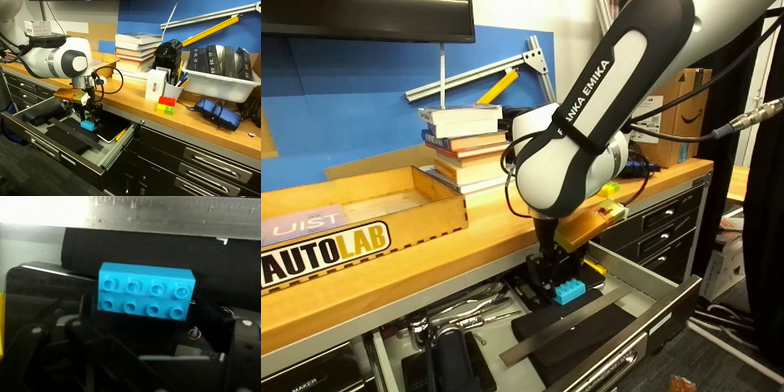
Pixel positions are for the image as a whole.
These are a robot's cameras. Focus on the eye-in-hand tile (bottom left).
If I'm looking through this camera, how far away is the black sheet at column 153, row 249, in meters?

0.177 m

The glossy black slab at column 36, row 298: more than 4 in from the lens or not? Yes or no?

yes

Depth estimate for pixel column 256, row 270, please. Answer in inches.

7.2 in

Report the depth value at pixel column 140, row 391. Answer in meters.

0.070 m

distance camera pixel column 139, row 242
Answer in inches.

6.9 in

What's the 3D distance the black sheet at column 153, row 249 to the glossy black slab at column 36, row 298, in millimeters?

105 mm

